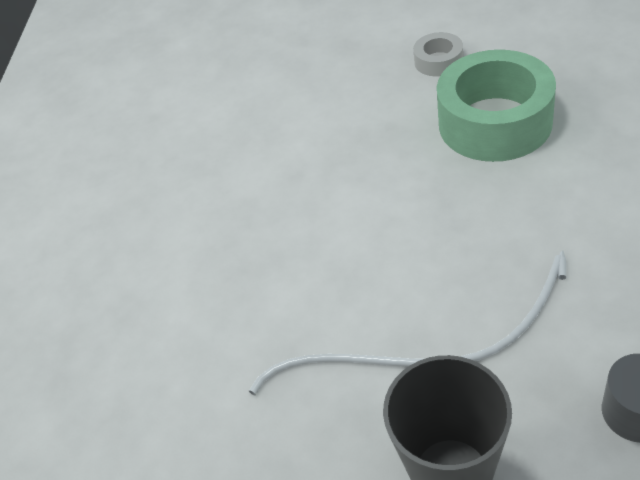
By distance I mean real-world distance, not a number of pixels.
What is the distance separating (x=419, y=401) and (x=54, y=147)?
0.55 metres

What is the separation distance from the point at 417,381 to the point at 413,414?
0.100ft

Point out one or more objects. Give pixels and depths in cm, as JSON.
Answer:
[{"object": "cup", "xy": [448, 419], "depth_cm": 56.0}]

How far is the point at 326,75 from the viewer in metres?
0.89

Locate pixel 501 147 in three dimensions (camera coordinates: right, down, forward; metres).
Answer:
(0.172, -0.087, 0.746)

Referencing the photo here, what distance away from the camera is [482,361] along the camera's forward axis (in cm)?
62.1

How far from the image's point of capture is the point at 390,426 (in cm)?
49.3

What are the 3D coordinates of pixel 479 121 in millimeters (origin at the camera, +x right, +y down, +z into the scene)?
(148, -110, 731)

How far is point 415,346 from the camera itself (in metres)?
0.64

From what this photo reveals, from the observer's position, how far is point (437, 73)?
2.807 ft

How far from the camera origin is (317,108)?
2.806 ft

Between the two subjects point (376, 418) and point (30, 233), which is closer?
point (376, 418)

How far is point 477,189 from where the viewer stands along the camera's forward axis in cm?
74.1

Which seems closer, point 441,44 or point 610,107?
point 610,107

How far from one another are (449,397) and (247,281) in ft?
0.79

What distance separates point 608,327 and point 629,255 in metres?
0.08

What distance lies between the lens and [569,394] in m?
0.59

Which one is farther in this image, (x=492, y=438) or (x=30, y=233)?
(x=30, y=233)
